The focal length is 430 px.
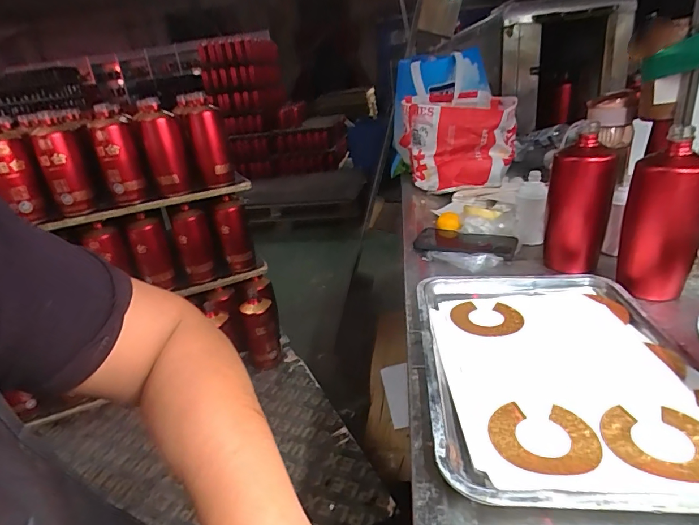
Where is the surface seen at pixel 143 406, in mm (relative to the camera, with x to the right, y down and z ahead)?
(-139, 97, 294)

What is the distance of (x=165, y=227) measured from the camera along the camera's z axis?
41.45 inches

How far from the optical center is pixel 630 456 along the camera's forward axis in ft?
1.10

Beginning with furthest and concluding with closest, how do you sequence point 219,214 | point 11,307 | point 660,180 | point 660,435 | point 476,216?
point 219,214 > point 476,216 > point 660,180 > point 660,435 > point 11,307

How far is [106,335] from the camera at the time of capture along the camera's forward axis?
27.3 cm

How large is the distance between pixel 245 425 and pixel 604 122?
0.71m

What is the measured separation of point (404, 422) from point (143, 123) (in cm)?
97.5

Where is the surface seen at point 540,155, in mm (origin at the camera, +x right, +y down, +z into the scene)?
(606, -339, 1382)

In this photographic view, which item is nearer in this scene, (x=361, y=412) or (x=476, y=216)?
(x=476, y=216)

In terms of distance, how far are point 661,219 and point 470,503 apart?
0.44 metres

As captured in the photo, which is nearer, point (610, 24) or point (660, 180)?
point (660, 180)

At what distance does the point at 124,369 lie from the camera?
28.5cm

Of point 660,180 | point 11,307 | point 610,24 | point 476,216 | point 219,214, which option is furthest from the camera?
point 610,24

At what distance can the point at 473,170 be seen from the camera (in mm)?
1056

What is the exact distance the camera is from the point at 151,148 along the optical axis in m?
0.98

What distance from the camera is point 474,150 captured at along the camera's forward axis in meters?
1.02

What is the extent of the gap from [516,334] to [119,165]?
887mm

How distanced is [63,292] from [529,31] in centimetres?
185.5

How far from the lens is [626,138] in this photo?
71.8 cm

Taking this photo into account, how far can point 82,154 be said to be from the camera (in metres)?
0.96

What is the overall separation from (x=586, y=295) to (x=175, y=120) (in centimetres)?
92.2

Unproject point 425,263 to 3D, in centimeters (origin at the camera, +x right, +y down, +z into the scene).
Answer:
(12.3, 0.2, 70.4)
